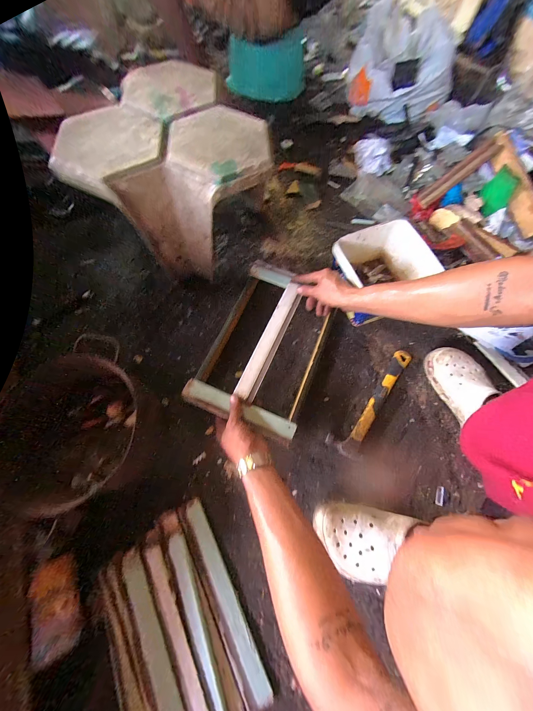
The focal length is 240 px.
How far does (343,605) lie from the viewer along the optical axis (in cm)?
26.2

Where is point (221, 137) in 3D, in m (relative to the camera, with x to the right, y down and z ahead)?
(-0.084, -0.404, 0.448)

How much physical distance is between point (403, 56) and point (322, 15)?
18.87 inches

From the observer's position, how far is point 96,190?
40.3 centimetres

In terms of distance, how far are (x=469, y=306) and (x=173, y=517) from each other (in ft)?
1.985

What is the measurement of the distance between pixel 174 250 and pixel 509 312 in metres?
0.597

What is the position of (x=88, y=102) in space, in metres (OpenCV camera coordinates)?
(-0.492, -0.701, 0.670)

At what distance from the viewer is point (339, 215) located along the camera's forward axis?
738mm

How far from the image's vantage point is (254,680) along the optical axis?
37.1cm

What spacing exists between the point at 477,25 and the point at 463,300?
102.5cm

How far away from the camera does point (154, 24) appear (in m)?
0.743

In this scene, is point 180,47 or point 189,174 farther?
point 180,47

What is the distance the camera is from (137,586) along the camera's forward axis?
16.11 inches

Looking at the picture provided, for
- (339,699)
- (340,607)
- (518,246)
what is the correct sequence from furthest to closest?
1. (518,246)
2. (340,607)
3. (339,699)

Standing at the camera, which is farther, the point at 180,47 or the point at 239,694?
the point at 180,47

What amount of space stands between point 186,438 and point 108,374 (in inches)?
8.50

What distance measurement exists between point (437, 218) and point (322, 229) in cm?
33.4

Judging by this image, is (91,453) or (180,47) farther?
(180,47)

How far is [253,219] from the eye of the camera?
0.735m

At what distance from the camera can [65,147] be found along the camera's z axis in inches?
15.63

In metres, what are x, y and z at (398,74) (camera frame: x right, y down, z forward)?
(0.404, -0.861, 0.741)

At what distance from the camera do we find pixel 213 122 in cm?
44.0

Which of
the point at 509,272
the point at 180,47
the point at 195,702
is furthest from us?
the point at 180,47
